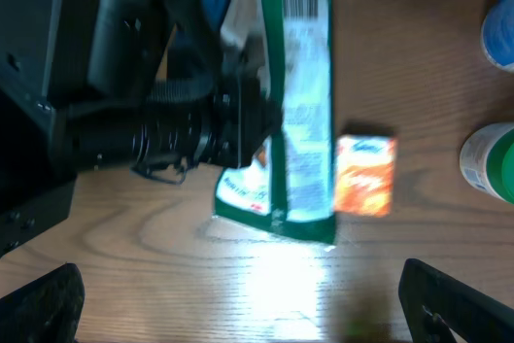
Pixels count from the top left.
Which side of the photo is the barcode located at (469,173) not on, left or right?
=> Left
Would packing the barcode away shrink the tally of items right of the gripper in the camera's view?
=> Yes
